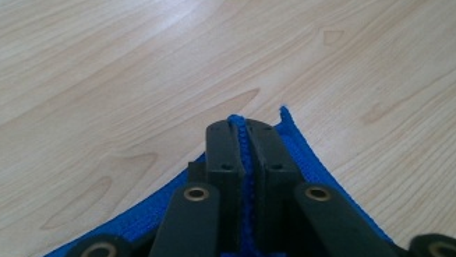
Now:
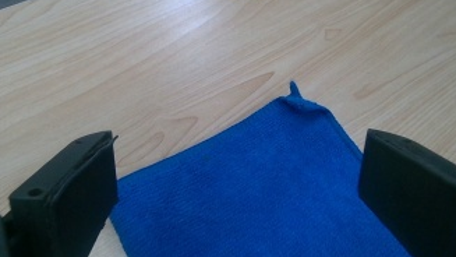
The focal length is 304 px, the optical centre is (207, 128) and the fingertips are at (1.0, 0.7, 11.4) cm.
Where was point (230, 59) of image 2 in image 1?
[205, 71]
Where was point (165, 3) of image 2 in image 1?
out of view
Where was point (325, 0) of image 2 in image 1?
out of view
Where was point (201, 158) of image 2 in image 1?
[151, 220]
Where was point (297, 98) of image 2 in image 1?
[289, 127]
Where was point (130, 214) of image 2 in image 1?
out of view
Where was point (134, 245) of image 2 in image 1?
out of view
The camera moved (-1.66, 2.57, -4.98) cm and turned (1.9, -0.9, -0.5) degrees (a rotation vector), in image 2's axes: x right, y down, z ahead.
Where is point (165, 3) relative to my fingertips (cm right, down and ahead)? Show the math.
In image 1: out of view, so can't triangulate
Estimated depth ≈ 27.2 cm
Right of the camera = (x - centre x) · depth / focal length = (165 - 207) · 27.2 / 304 = -3.8 cm
Down from the camera = (y - centre y) · depth / focal length = (3 - 128) · 27.2 / 304 = -11.2 cm
Offset = (right, down, depth) - fingertips = (-3.8, -11.2, 27.2) - (1.0, 0.7, 11.4) = (-4.8, -11.9, 15.8) cm
Is that point where the fingertips would close? no
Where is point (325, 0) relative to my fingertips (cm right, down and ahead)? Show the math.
In image 1: out of view, so can't triangulate
Estimated depth ≈ 28.4 cm
Right of the camera ≈ 11.2 cm
Down from the camera ≈ -12.0 cm
Offset = (right, down, depth) - fingertips = (11.2, -12.0, 28.4) - (1.0, 0.7, 11.4) = (10.2, -12.7, 17.0) cm
Is that point where the fingertips would close? no
